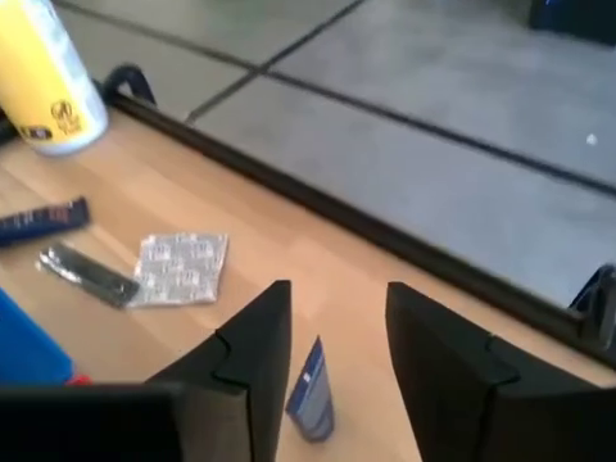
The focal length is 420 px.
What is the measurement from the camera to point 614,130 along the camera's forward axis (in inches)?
69.69

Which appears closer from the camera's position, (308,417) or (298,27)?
(308,417)

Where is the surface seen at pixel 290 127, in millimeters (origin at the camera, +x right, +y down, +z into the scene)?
(-80, -472, 1903)

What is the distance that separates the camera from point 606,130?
1.773 metres

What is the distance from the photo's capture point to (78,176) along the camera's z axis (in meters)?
0.507

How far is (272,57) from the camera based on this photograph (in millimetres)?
2350

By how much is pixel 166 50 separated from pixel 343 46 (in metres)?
1.073

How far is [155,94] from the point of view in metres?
2.182

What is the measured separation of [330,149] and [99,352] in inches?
60.17

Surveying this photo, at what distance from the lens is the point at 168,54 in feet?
8.090

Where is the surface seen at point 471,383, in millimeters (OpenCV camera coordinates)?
(26, 24, 65)

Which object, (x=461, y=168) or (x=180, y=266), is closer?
(x=180, y=266)

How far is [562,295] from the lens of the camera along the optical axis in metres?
1.284

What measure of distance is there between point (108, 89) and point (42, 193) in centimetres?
18.5

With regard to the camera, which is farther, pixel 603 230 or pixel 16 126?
pixel 603 230

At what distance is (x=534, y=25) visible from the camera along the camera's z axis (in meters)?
2.414

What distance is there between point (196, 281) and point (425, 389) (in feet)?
1.105
